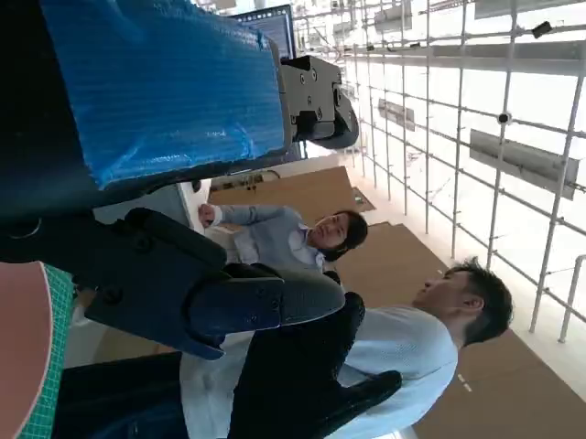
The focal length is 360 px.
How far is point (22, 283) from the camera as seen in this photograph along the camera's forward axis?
0.29m

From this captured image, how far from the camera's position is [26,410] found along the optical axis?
249 mm

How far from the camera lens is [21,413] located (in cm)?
24.5

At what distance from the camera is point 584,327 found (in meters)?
2.59

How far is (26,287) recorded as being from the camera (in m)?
0.29

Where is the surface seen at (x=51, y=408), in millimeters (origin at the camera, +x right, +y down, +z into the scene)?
(-274, 213, 406)

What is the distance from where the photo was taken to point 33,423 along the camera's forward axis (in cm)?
37.3

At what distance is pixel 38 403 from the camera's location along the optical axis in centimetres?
38.8

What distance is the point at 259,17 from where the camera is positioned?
1.21 m

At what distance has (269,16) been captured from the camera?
3.981 ft

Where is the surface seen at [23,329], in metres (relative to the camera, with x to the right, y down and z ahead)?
(-0.213, 0.086, 0.282)
